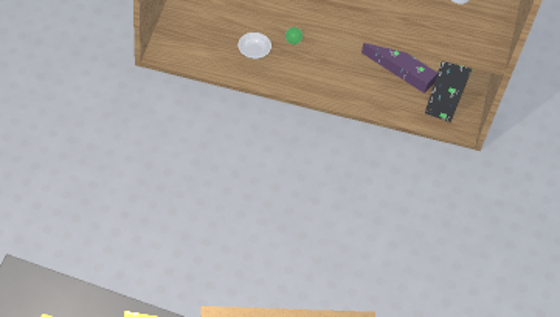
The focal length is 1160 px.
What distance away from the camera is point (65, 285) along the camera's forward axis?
5.159ft

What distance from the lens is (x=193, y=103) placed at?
2.799 m

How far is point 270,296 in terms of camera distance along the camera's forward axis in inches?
99.18

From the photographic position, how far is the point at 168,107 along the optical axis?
2784 mm

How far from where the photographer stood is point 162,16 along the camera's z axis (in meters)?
2.927

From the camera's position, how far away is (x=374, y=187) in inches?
106.51
